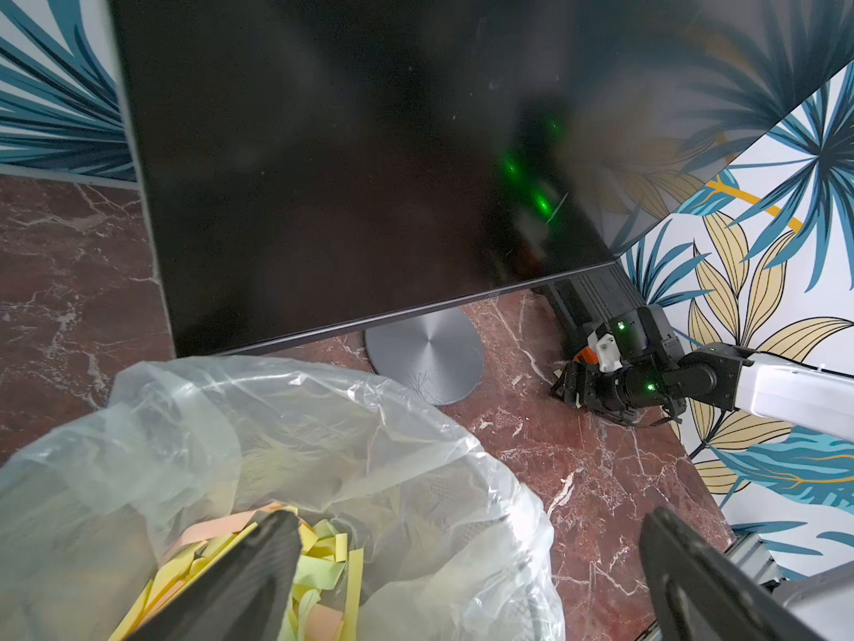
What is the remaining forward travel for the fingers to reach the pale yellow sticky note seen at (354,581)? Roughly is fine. The pale yellow sticky note seen at (354,581) is 11 centimetres ahead.
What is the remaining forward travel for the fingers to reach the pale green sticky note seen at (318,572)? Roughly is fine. The pale green sticky note seen at (318,572) is 12 centimetres ahead.
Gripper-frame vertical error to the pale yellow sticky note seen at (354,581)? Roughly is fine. In the gripper's frame, the vertical correction needed to align with the pale yellow sticky note seen at (354,581) is 22 centimetres down.
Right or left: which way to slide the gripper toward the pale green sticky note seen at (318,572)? Left!
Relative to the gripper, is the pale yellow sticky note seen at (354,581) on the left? Yes.
